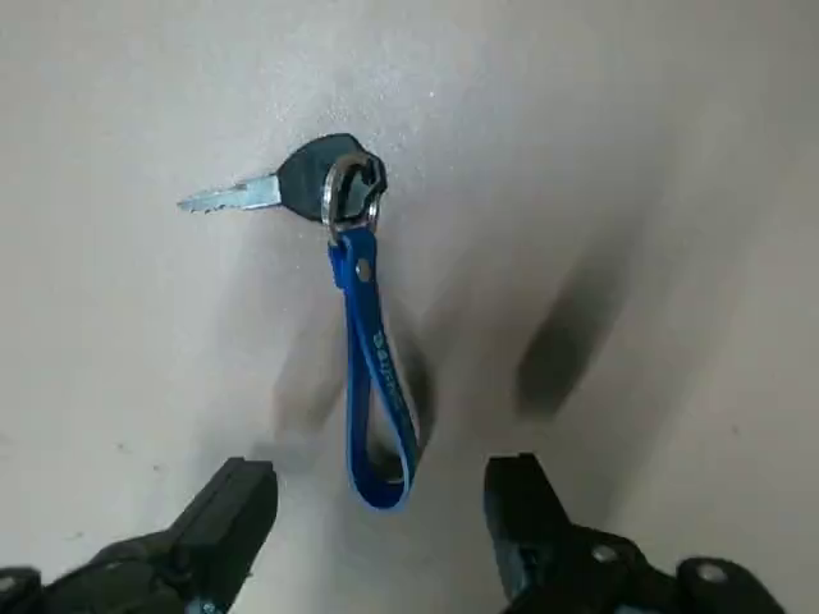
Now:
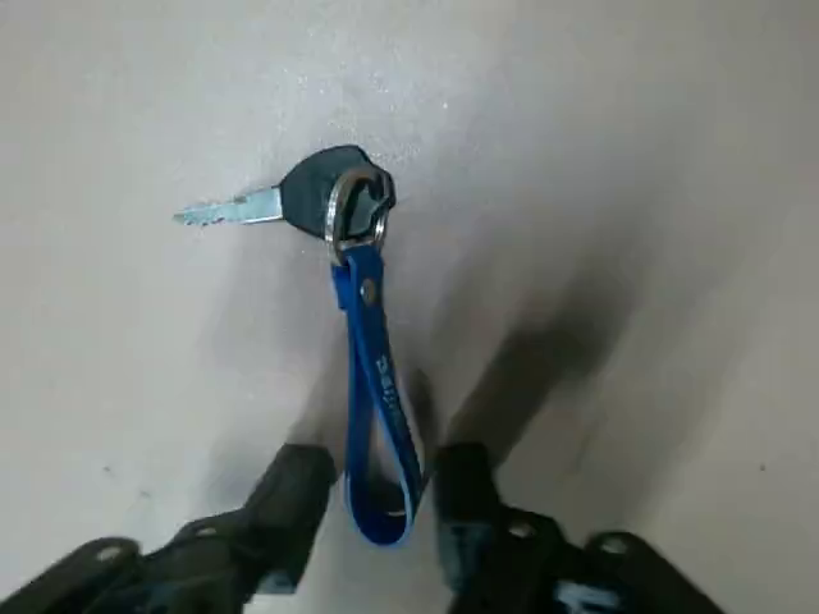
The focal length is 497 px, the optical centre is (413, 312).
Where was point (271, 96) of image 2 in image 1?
[268, 89]
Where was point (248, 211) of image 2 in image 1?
[248, 198]
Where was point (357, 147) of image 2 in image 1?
[349, 135]
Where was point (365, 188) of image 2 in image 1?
[358, 173]
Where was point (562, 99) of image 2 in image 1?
[541, 87]
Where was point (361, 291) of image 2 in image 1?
[357, 270]
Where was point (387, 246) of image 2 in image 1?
[380, 228]
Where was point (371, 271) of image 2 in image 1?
[366, 251]
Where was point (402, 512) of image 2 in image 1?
[400, 479]
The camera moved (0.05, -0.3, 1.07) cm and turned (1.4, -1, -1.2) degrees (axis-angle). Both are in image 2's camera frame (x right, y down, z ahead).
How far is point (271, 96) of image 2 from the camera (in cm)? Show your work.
Same point in image 1: (268, 89)
Lens distortion: small
With the camera's turn undone = (268, 89) rotated by (-1.4, 1, 1.2) degrees = (283, 102)
Shift in x = 283 - 271 = 12 px
Pixels from centre = 283 - 413 = -130 px
Depth = (focal length * move right - pixels from centre * move ahead) / shift = (497 * 0.05 - (-130) * 1.07) / 12 = (24.85 - (-139.1)) / 12 = 163.95 / 12 = 13.7 cm
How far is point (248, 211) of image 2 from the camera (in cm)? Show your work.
Same point in image 1: (248, 198)
Lens distortion: small
With the camera's turn undone = (248, 198) rotated by (-1.4, 1, 1.2) degrees = (261, 208)
Shift in x = 261 - 248 = 13 px
Pixels from centre = 261 - 413 = -152 px
Depth = (focal length * move right - pixels from centre * move ahead) / shift = (497 * 0.05 - (-152) * 1.07) / 13 = (24.85 - (-162.64)) / 13 = 187.49 / 13 = 14.4 cm
